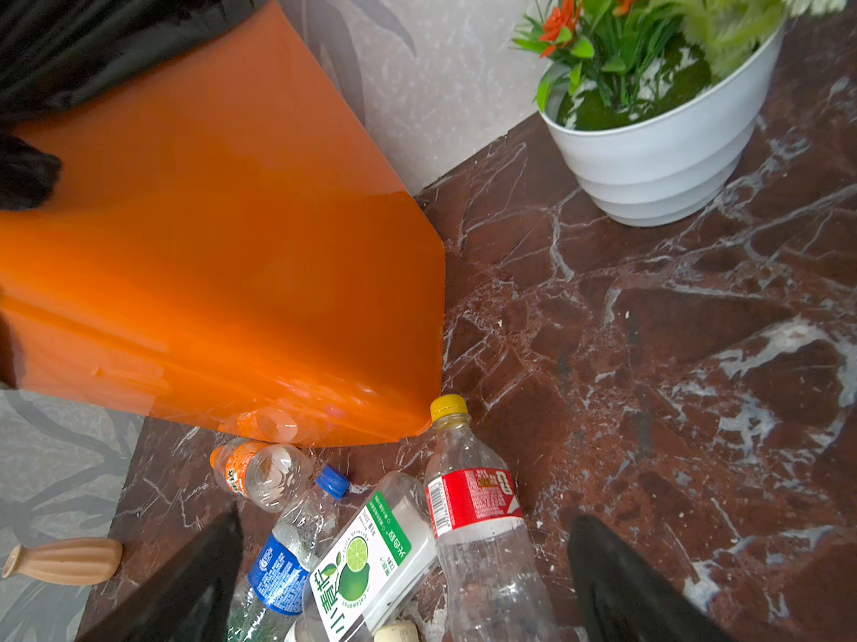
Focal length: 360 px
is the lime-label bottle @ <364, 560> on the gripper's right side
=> no
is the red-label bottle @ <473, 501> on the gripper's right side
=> yes
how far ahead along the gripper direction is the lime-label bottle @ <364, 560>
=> about 11.1 centimeters
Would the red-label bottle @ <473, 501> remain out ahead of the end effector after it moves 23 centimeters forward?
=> no
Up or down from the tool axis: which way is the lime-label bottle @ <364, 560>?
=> down
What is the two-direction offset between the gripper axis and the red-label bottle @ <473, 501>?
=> 4.9 centimeters to the right, 11.2 centimeters down
